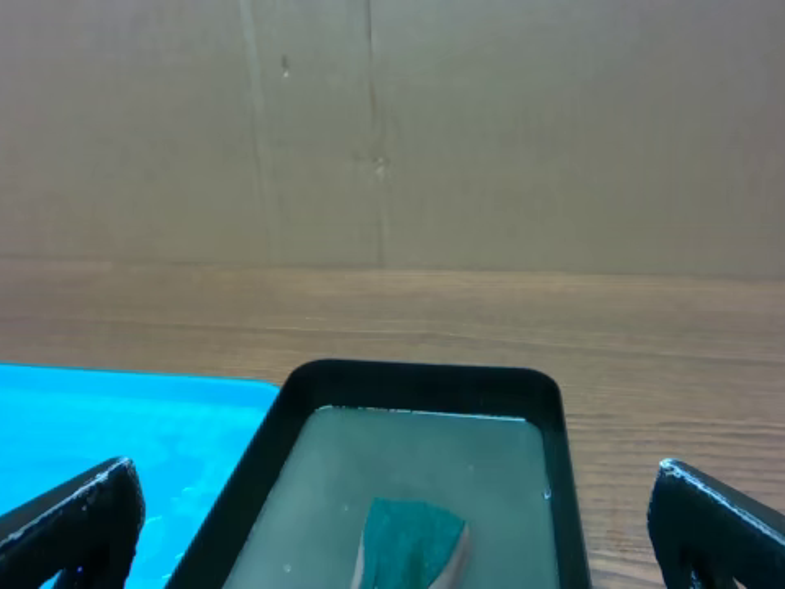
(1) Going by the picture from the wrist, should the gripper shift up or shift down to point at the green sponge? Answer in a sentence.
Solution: That's a move down.
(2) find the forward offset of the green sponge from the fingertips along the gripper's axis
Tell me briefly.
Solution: 11.4 centimetres from the fingertips.
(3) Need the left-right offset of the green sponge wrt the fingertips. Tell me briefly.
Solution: Close to 1.0 centimetres to the right.
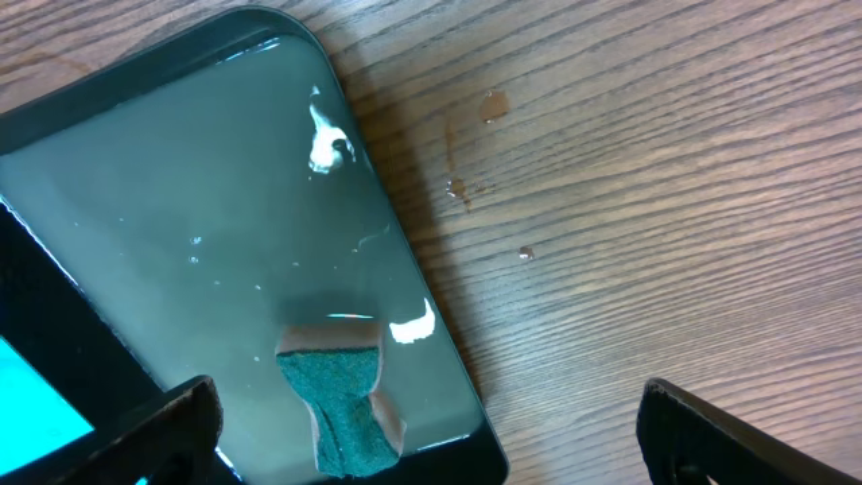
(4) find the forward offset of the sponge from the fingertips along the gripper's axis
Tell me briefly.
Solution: 10.3 centimetres from the fingertips.
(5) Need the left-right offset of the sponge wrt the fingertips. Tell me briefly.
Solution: Close to 5.0 centimetres to the left.
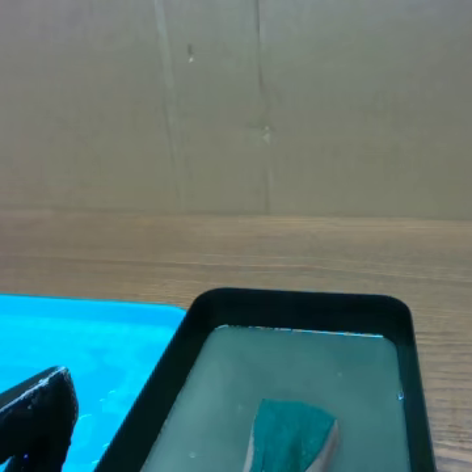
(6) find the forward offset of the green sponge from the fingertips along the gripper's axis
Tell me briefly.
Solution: 11.4 centimetres from the fingertips.
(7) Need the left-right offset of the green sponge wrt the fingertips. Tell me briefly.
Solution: Close to 1.0 centimetres to the right.
